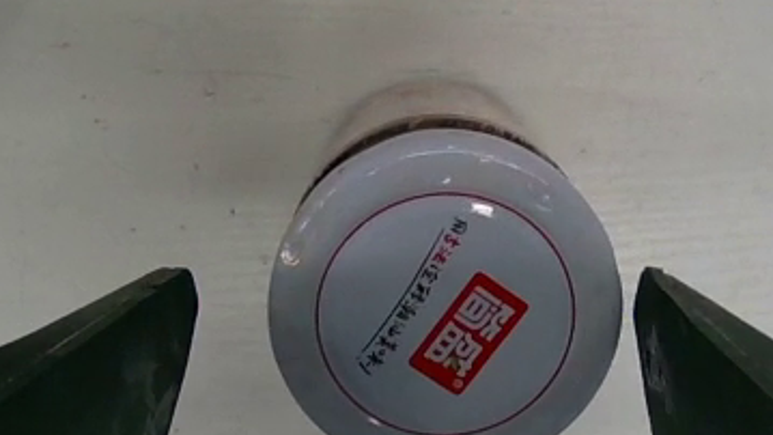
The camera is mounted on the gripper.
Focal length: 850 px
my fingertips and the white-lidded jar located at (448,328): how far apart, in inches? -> 0.4
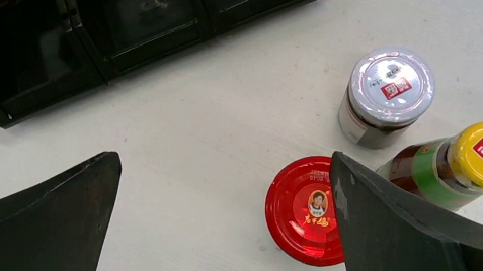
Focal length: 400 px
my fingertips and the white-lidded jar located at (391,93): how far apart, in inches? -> 7.4
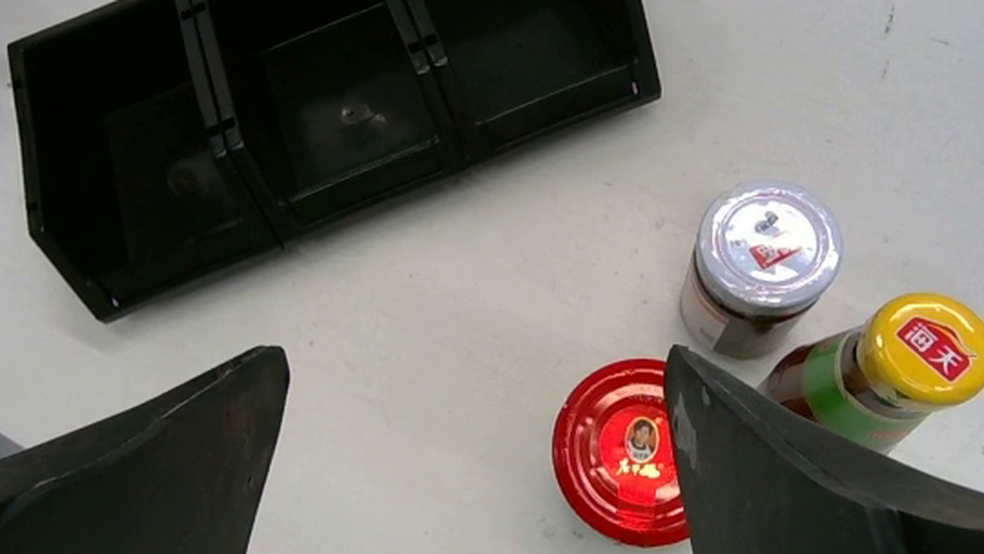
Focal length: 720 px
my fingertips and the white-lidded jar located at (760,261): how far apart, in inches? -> 7.8
